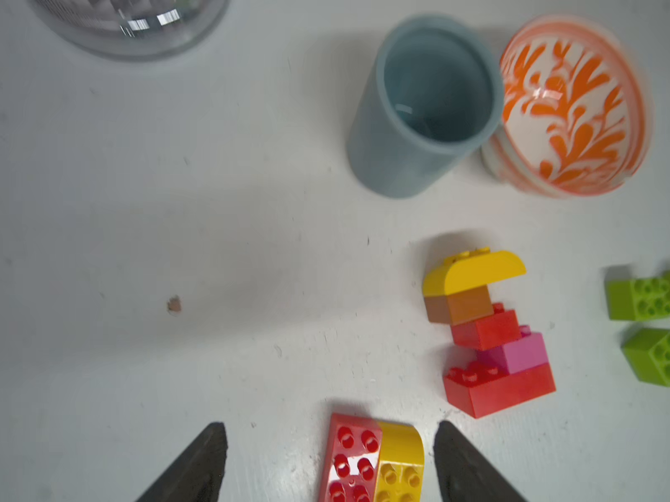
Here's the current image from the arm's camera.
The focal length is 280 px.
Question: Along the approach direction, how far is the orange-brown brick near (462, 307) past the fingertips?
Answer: 0.099m.

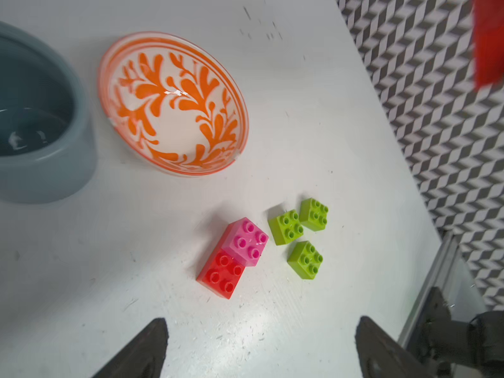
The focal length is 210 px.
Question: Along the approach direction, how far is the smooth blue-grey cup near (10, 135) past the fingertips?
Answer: 0.087m.

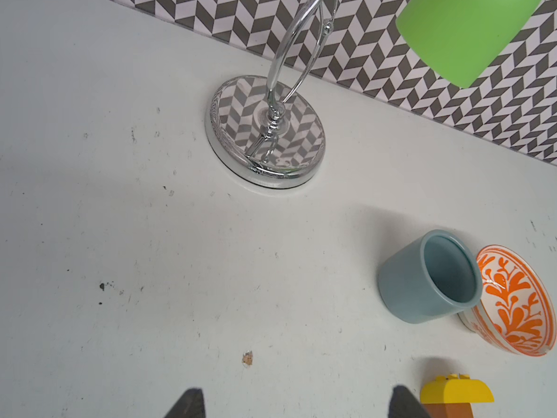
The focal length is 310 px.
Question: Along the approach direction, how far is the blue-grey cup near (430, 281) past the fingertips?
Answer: 0.170m.

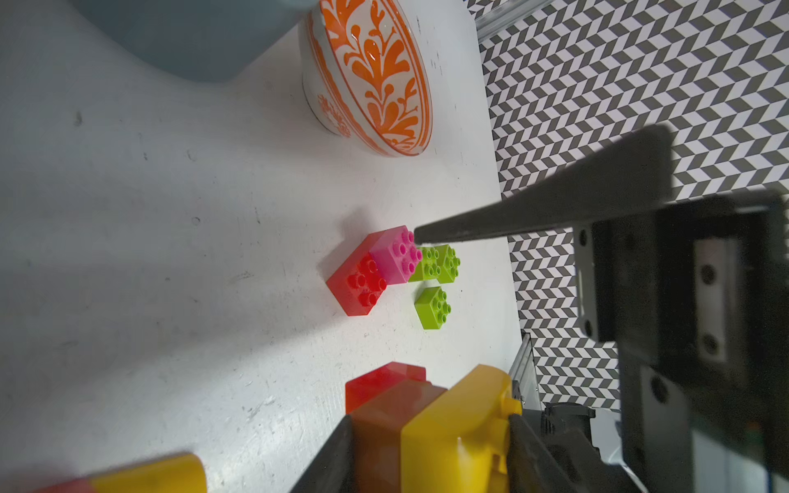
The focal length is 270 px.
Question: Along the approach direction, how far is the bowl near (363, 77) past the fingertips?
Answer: 0.204m.

